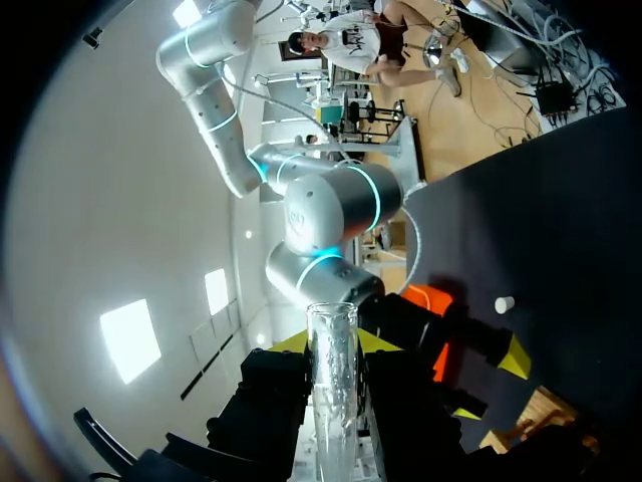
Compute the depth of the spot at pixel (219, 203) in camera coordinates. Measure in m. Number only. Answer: 3.07
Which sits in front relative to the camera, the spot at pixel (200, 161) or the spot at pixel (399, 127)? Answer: spot at pixel (399, 127)
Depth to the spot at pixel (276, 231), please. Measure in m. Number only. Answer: 5.03
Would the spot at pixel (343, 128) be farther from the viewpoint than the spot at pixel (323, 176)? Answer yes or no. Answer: yes
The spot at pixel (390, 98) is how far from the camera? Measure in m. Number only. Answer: 2.33
